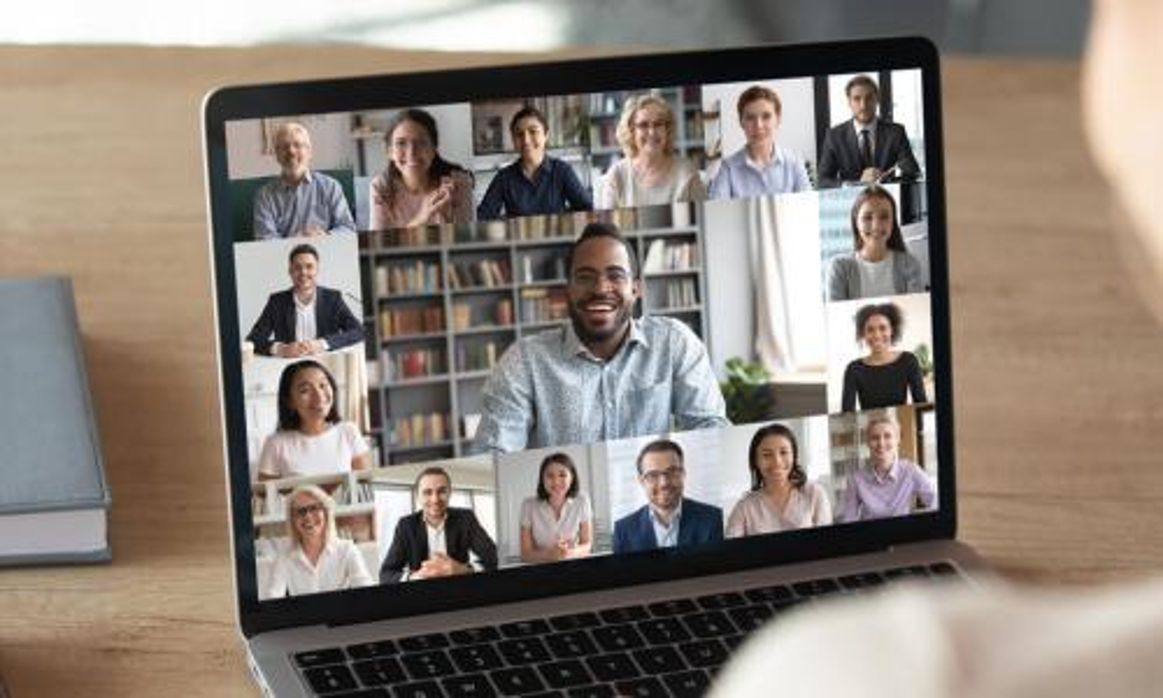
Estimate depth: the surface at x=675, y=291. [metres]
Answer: about 1.30 m
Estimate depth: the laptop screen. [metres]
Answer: about 1.30 m
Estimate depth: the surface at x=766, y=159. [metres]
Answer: about 1.32 m
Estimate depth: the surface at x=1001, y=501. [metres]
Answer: about 1.43 m
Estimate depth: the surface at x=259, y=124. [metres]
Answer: about 1.26 m
